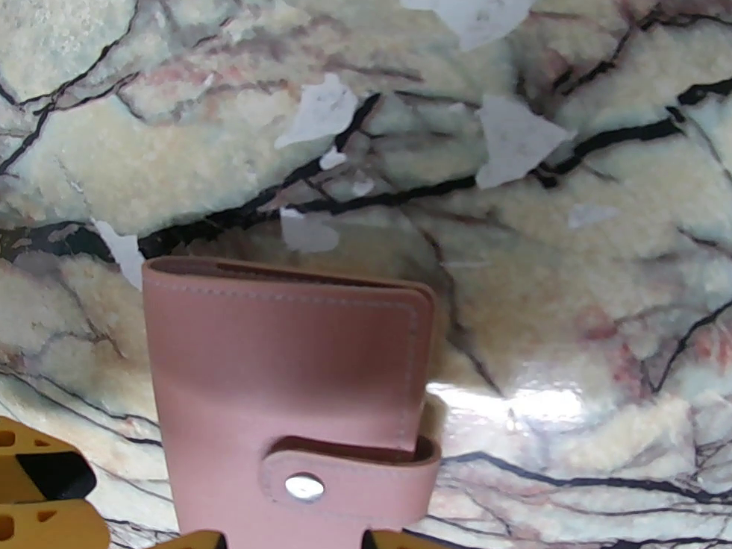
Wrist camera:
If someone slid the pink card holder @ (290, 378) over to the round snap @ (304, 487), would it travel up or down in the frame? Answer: down
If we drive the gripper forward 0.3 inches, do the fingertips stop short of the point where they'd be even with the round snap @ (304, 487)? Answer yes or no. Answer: yes
